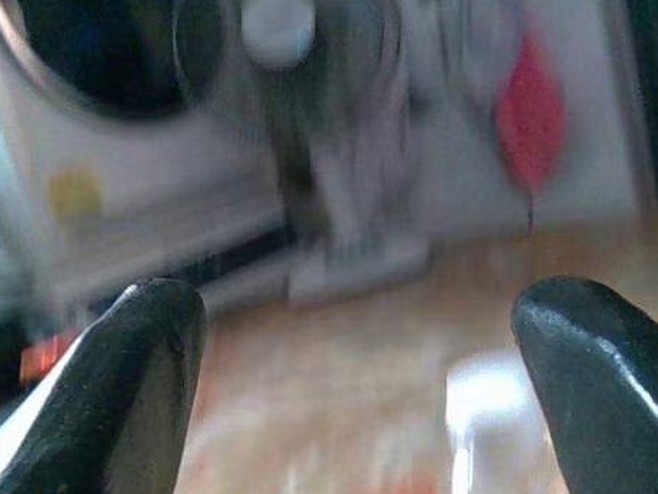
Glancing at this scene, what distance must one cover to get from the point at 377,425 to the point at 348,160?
618mm

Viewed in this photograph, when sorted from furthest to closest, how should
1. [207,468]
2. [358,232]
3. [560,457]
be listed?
[358,232] → [207,468] → [560,457]

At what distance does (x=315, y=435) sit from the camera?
43.0 cm

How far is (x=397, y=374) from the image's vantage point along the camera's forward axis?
48.7 centimetres

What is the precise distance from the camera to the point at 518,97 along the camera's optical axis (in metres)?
0.991

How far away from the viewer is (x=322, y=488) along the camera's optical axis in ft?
1.196

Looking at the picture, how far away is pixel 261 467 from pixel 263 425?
6.0 centimetres

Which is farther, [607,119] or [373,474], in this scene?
[607,119]

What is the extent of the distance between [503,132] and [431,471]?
0.798 m

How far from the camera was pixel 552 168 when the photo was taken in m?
1.015

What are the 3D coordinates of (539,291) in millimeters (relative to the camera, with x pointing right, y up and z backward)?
(36, -8, -101)

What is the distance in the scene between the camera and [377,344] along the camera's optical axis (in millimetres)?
564

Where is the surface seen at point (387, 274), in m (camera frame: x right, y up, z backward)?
(0.077, -0.038, -0.785)

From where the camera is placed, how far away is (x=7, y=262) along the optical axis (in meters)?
1.103

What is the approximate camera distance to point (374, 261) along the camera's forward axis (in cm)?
83.0

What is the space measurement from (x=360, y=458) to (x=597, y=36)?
819 millimetres

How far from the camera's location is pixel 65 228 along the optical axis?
3.248 feet

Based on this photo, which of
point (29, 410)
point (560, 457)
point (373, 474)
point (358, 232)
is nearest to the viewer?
point (29, 410)

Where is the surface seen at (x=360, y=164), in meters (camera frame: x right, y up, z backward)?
(0.050, 0.133, -0.978)

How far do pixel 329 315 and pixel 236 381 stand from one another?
6.74 inches

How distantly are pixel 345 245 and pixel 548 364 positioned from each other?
2.650ft

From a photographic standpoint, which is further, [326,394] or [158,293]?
[326,394]
